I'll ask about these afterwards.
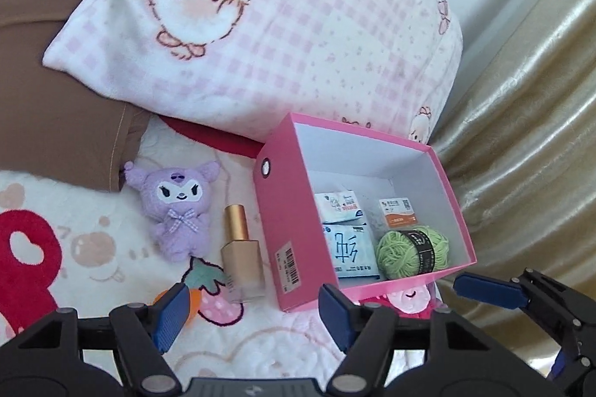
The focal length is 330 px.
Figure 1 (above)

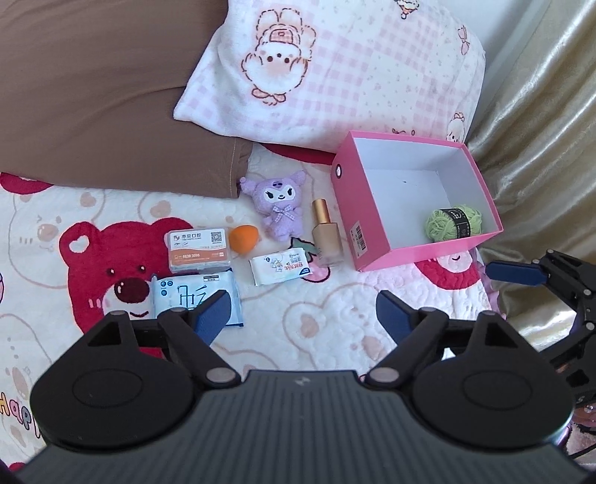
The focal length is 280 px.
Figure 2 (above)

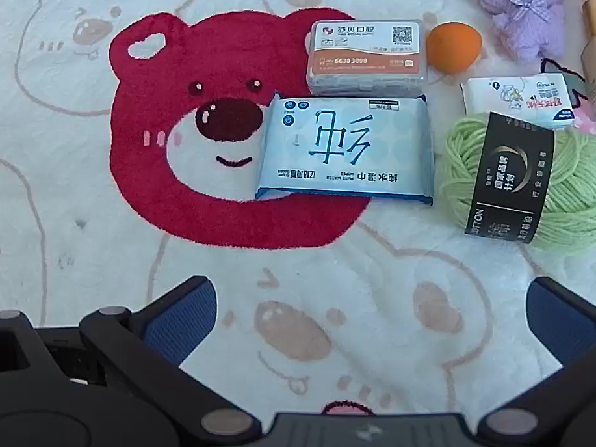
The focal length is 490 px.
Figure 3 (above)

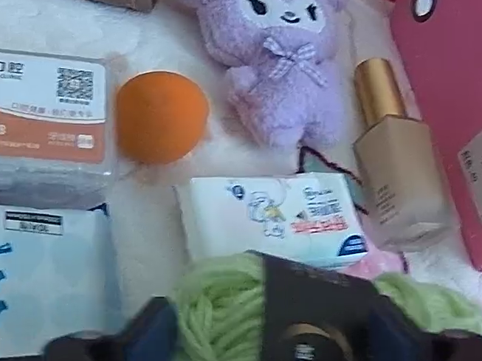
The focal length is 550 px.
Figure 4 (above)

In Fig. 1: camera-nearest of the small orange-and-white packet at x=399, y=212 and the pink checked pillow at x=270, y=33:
pink checked pillow
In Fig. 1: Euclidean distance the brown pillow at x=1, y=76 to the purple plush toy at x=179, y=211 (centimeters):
24.1
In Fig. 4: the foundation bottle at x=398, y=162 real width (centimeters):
4.1
